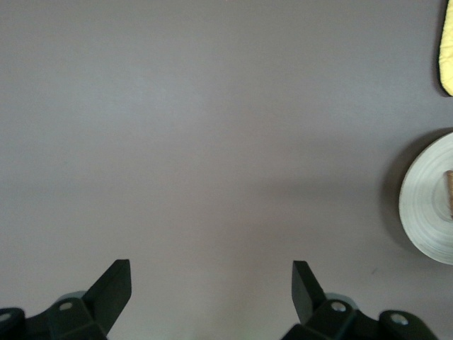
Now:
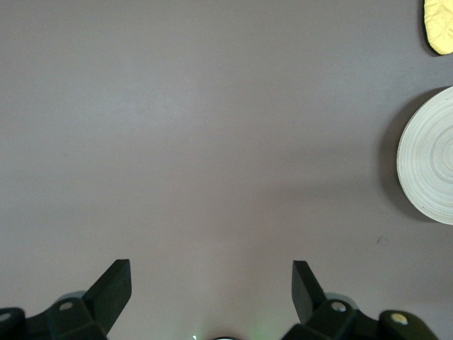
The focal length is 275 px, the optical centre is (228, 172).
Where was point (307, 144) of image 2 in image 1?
[312, 172]
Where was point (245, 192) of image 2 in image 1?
[245, 214]
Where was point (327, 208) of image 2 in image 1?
[326, 237]
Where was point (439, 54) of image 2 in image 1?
[450, 95]
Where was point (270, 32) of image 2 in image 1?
[285, 58]
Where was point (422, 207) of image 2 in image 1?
[419, 245]
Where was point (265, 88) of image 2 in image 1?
[275, 113]
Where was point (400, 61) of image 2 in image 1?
[412, 99]
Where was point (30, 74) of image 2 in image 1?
[34, 78]
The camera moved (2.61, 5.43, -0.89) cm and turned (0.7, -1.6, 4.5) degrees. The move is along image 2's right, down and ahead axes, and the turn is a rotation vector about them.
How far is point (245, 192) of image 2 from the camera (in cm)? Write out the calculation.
Match in image 1: (245, 214)
Lens distortion: small
Corrected for the turn = (245, 214) rotated by (-0.7, 1.6, -4.5) degrees = (256, 216)
Shift in y = 216 - 192 = 24 px
Pixels from centre = 216 - 172 = 44 px
Depth = (focal length * move down - pixels from centre * move ahead) / shift = (275 * 5.43 - 44 * (-0.89)) / 24 = (1493.25 - (-39.16)) / 24 = 1532.41 / 24 = 63.9 cm
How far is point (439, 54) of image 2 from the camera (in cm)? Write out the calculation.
Match in image 1: (450, 95)
Lens distortion: small
Corrected for the turn = (450, 95) rotated by (-0.7, 1.6, -4.5) degrees = (455, 79)
Shift in y = 79 - 54 = 25 px
Pixels from centre = 79 - 172 = -93 px
Depth = (focal length * move down - pixels from centre * move ahead) / shift = (275 * 5.43 - (-93) * (-0.89)) / 25 = (1493.25 - 82.77) / 25 = 1410.48 / 25 = 56.4 cm
